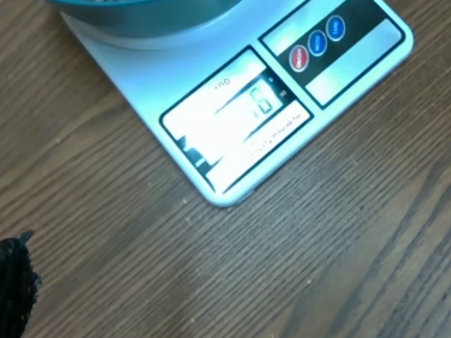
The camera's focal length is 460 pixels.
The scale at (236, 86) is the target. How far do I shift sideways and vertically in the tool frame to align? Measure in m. left by 0.012, down by 0.032
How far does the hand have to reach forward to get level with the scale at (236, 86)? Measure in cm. 16.5
